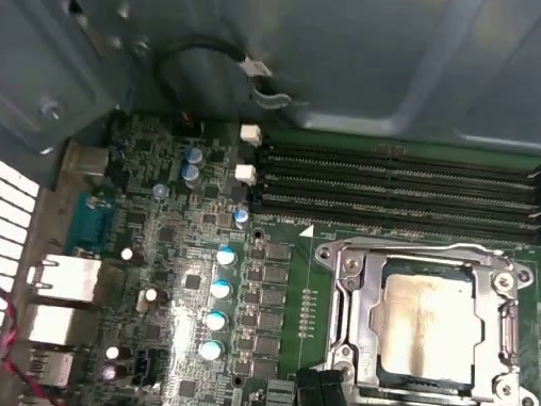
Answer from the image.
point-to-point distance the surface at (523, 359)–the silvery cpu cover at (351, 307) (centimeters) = 8
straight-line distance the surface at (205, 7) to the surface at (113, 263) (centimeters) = 12
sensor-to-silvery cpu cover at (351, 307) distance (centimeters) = 18
